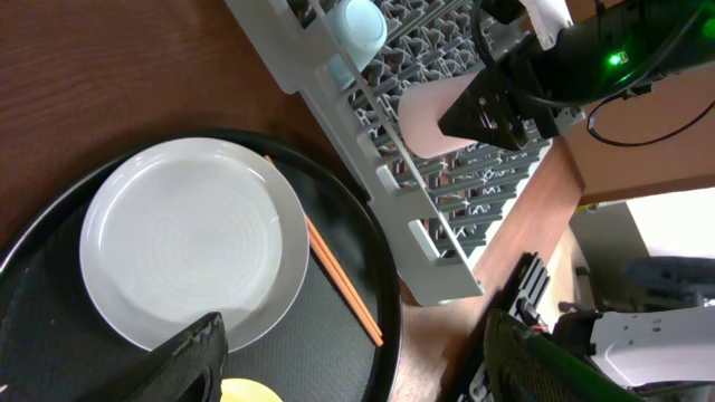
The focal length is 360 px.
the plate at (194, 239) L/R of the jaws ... left
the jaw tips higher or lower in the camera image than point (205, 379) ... higher
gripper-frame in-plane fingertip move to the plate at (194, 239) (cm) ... left by 14.6 / down by 10.0
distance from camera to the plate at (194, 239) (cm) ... 32.3
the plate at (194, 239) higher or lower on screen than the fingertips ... higher
